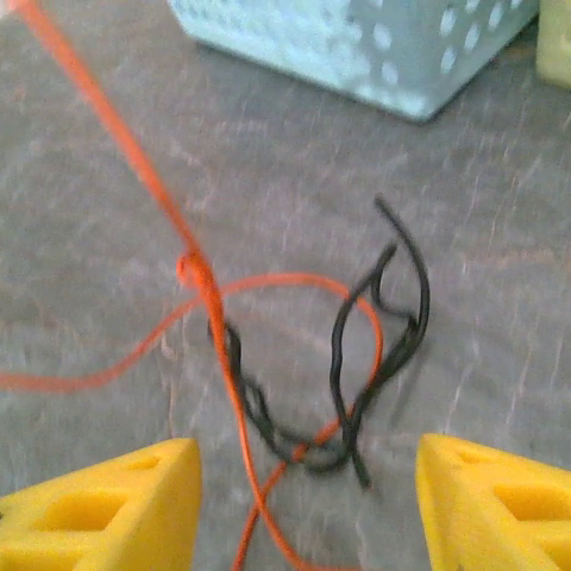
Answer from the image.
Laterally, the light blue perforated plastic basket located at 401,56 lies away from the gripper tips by 3.5 centimeters to the right.
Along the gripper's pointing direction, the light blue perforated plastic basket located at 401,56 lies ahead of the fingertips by 12.0 centimeters.
